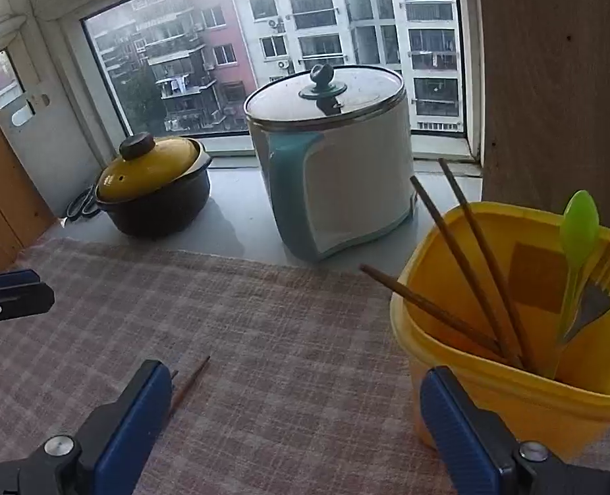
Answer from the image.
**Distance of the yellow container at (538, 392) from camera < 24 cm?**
yes

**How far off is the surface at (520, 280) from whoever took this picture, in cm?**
24.3 cm

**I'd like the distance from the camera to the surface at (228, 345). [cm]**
36.3 cm

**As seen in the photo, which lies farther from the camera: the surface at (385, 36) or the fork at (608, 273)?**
the surface at (385, 36)

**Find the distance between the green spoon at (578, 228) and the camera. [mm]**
191 mm

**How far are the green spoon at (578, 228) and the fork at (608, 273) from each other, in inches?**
1.4 in

